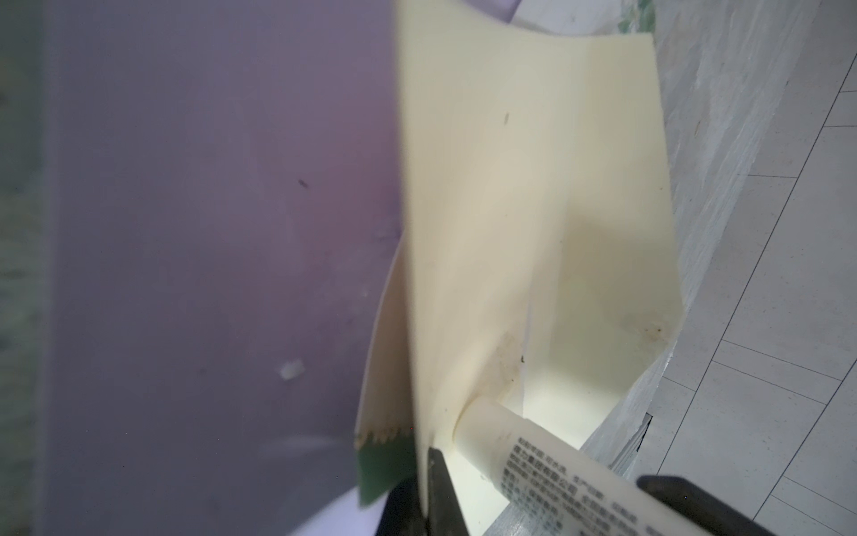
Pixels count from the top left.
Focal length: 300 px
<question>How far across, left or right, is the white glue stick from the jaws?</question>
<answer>right 0.046 m</answer>
